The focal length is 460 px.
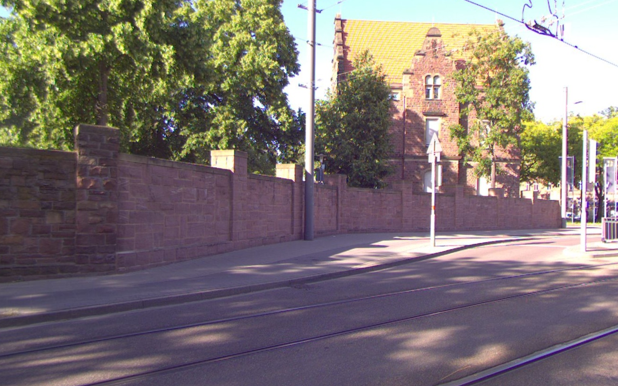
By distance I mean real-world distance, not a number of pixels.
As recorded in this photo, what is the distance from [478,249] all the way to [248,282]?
34.5ft

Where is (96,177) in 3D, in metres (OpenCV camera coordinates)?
(-4.07, -0.28, 8.93)

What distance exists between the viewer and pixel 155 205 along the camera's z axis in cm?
1017

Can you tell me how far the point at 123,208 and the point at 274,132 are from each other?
26635 mm

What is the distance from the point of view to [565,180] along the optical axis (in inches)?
1694

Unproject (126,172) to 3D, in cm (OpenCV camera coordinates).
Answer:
(-367, -38, 941)

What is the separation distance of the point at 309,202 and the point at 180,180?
687 cm

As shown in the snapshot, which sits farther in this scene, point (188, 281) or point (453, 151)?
point (453, 151)

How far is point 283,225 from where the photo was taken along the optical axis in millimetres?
16197

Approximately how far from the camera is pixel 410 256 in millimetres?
13455

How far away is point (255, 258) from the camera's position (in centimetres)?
1132

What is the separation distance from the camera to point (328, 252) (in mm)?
12817

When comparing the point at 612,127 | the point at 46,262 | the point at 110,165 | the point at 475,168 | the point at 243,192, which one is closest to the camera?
the point at 46,262

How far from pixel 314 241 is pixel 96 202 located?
7.78 m

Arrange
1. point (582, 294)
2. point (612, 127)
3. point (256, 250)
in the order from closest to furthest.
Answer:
point (582, 294)
point (256, 250)
point (612, 127)

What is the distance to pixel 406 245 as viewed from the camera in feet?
50.6

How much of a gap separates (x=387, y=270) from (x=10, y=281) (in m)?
7.37

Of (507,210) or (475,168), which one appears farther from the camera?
(475,168)

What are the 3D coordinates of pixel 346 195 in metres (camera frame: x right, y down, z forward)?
(1.79, 0.12, 21.90)

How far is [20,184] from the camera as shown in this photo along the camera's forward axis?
8336mm

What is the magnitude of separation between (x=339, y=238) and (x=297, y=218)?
1717 mm

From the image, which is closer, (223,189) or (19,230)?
(19,230)

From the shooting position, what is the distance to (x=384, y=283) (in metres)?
9.06
